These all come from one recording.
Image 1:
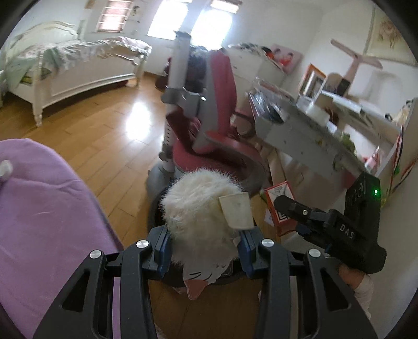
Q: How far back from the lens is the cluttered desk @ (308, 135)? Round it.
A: 30 centimeters.
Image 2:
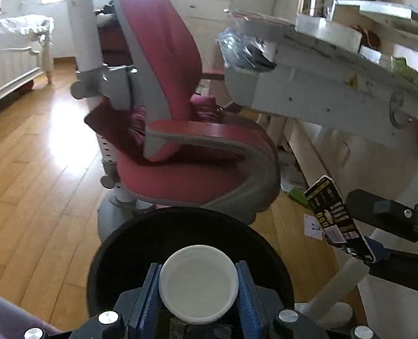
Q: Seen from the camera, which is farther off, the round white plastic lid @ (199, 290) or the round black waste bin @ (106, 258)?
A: The round black waste bin.
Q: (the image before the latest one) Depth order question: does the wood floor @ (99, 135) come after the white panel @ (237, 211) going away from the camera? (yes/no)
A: Yes.
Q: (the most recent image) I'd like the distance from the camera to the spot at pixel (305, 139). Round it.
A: 121 centimeters.
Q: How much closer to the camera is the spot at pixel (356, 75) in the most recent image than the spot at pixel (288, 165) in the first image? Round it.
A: 98 centimeters.
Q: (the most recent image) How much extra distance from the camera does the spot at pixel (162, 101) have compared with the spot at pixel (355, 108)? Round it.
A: 10 centimeters.
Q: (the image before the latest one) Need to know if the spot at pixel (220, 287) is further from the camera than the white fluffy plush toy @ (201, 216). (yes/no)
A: Yes.
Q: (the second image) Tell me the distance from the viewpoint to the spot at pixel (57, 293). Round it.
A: 63 centimeters.
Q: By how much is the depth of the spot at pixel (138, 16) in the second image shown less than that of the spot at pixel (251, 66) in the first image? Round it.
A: 135 centimeters.
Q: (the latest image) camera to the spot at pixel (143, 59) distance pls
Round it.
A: 40 centimeters.
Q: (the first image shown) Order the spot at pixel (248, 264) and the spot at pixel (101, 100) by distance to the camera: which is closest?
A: The spot at pixel (248, 264).
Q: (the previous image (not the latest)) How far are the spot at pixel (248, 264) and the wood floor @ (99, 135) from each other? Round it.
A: 138 centimeters.
